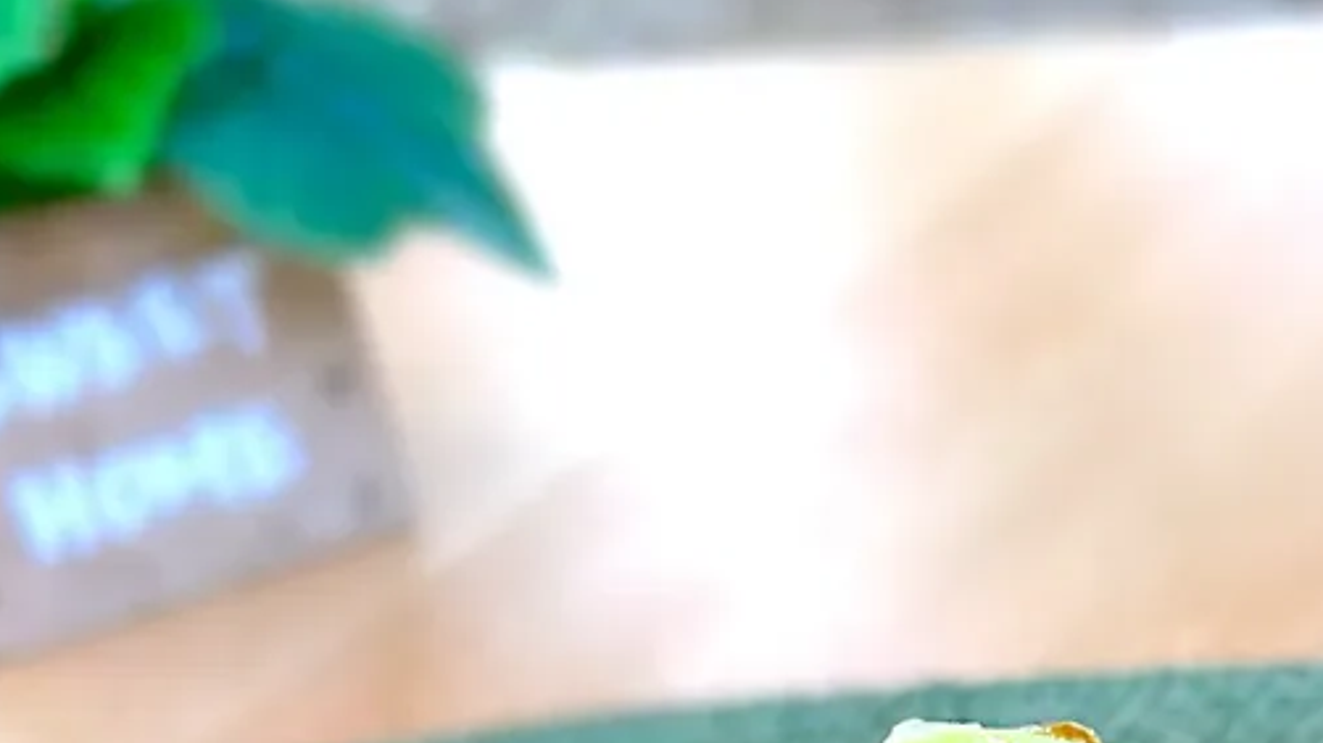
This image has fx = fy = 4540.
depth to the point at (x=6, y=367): 499 mm.
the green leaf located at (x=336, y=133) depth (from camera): 504 mm.
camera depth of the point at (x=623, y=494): 547 mm.
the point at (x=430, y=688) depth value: 499 mm.
